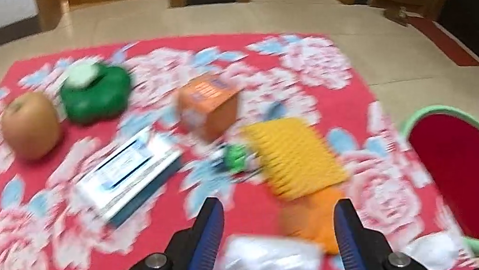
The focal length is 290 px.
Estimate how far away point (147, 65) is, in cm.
34.8
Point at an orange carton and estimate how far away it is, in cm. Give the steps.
Position in the image: (208, 102)
Edges: (190, 131), (223, 81)
Apparent size = sqrt((223 - 190)^2 + (131 - 81)^2) = 60 px
Real size: about 5.8 cm
Depth = focal length * real size / apparent size = 290 * 5.8 / 60 = 28.0 cm
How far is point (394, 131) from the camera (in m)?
0.345
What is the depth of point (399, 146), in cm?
32.8
